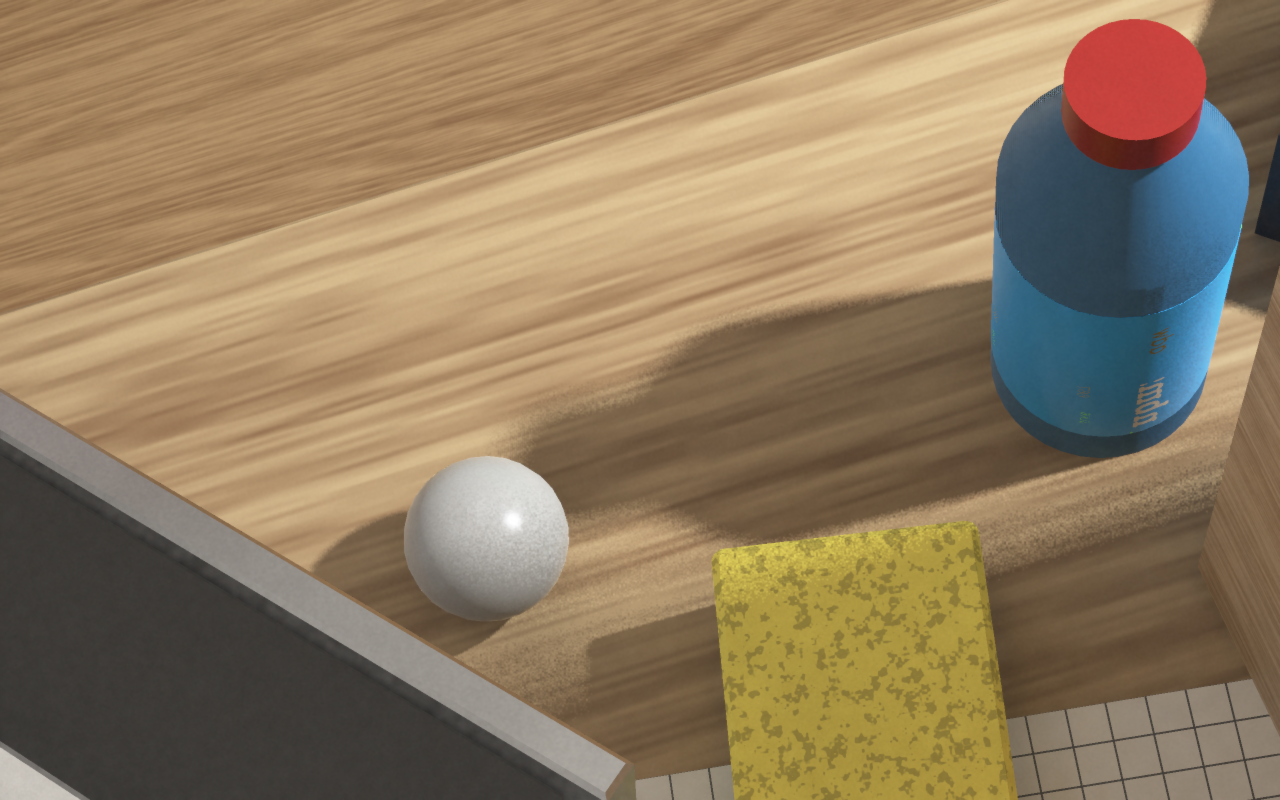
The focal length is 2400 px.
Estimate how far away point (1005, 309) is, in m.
0.592
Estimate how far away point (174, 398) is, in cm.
67.5
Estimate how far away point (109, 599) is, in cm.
45.9
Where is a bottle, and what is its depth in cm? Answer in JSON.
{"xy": [1114, 244], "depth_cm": 53.5}
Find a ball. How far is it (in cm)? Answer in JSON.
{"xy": [486, 538], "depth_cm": 60.2}
